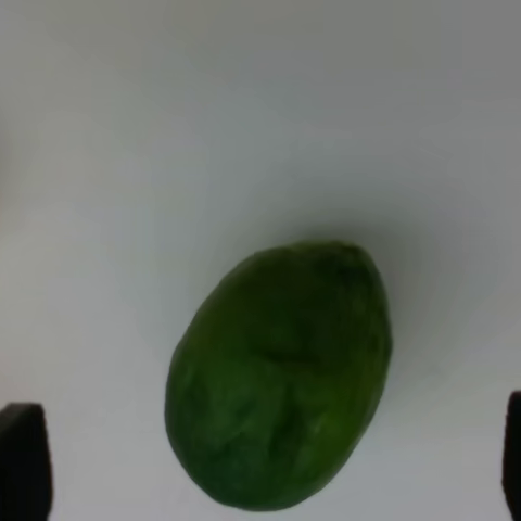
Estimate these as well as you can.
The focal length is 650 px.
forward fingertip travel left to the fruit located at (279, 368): 4 centimetres
